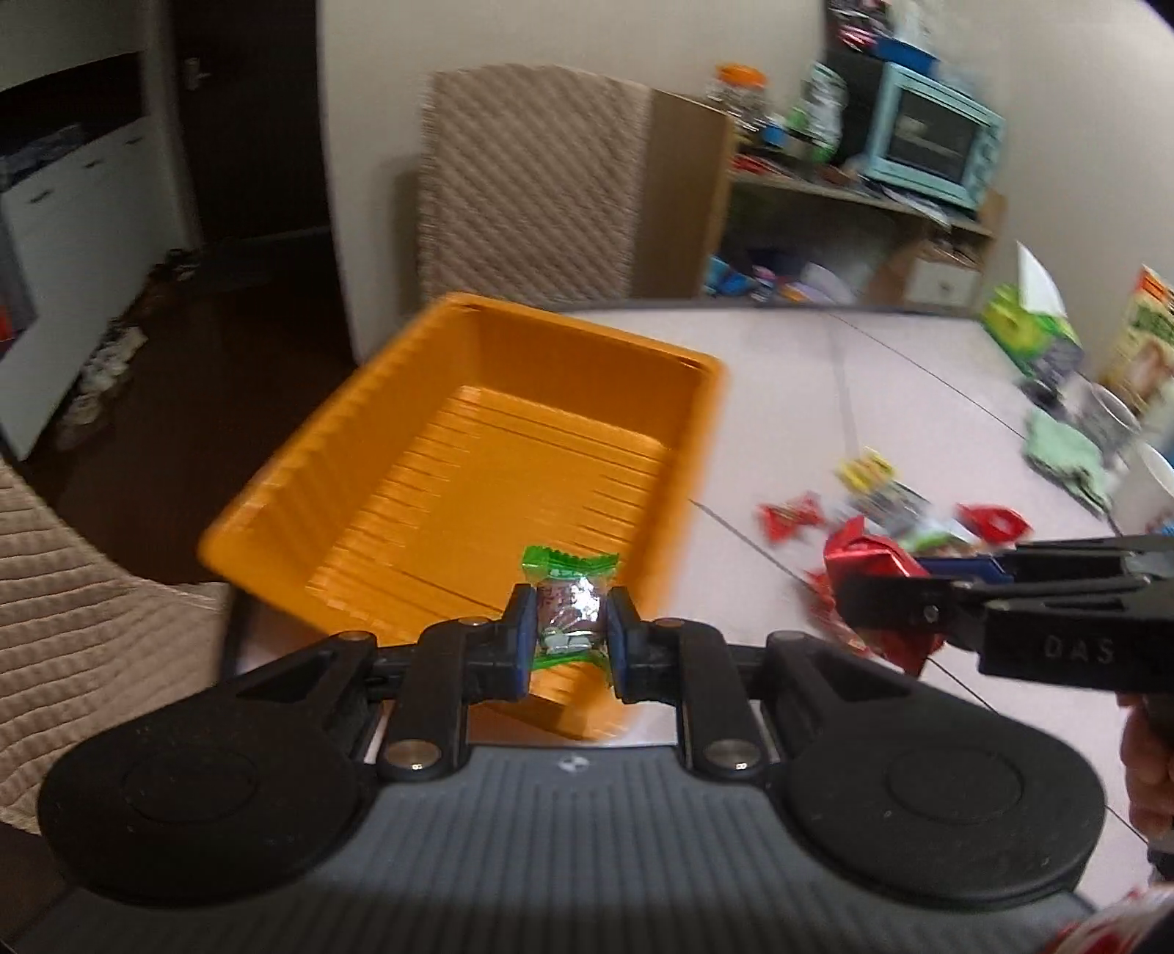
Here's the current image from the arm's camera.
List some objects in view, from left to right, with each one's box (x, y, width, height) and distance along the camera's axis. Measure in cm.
1. orange plastic bin: [200, 295, 523, 443]; 34.0 cm
2. beige quilted chair: [420, 65, 233, 240]; 96.4 cm
3. jar with orange lid: [706, 63, 62, 70]; 93.7 cm

